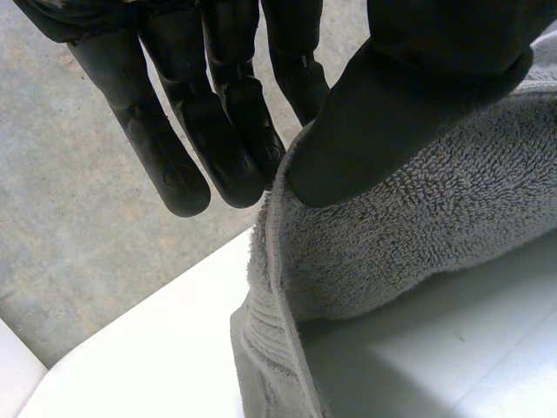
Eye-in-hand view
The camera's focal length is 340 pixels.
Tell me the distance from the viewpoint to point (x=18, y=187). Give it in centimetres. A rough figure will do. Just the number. 55
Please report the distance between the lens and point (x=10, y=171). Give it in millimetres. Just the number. 546
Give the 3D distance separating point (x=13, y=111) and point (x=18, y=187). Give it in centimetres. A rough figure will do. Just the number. 12
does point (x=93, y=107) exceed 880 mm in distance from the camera nope
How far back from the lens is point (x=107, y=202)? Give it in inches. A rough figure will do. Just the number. 23
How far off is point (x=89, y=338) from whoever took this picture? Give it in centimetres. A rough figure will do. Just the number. 60
